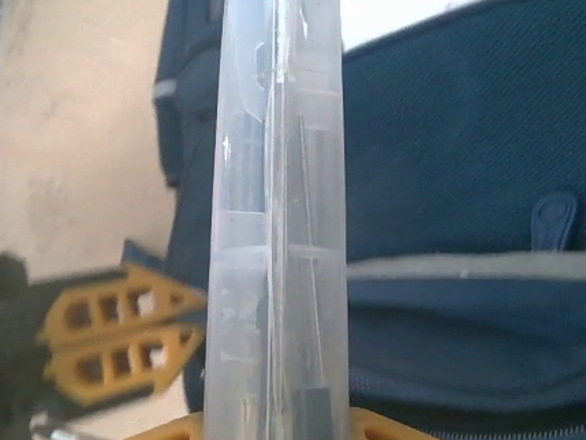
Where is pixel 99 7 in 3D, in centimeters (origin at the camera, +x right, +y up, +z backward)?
(-22.1, 24.1, -61.0)

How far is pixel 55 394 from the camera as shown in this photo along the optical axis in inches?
7.28

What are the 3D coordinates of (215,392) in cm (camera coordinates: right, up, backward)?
(-1.0, -2.2, -6.6)

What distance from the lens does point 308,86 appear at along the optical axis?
0.259 feet

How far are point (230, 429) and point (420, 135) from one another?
177 mm

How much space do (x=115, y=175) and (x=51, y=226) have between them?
137 mm

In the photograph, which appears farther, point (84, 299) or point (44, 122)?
point (44, 122)

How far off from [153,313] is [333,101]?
5.95 inches

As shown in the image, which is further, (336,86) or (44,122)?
(44,122)

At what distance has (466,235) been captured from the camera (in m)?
0.202

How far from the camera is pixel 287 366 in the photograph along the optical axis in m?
0.065

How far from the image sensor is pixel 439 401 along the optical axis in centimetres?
19.7

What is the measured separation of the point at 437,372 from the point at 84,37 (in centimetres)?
58.3

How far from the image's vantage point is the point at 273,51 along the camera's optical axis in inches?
3.15

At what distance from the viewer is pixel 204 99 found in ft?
1.034

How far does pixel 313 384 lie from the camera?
0.214 ft

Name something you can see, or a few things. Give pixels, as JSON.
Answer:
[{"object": "clear plastic case", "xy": [271, 190]}]

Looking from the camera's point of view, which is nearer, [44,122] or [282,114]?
[282,114]
